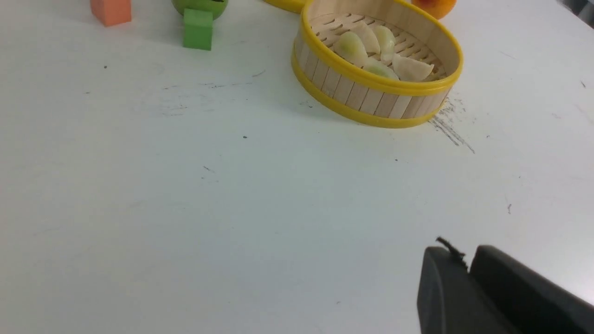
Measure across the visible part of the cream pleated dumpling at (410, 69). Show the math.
Actual size ≈ 5.1 cm
Edges: (392, 64), (428, 75)
Size in pixels = √((428 − 392)² + (75 − 64)²) = 38 px
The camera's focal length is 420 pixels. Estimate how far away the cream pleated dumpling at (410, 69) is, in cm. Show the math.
Distance = focal length × actual size / size in pixels = 420 × 5.1 / 38 = 56.4 cm
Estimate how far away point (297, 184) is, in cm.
43.1
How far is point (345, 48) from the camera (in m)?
0.549
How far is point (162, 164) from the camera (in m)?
0.408
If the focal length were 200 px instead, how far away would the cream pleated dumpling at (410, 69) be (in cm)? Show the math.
Distance = focal length × actual size / size in pixels = 200 × 5.1 / 38 = 26.8 cm
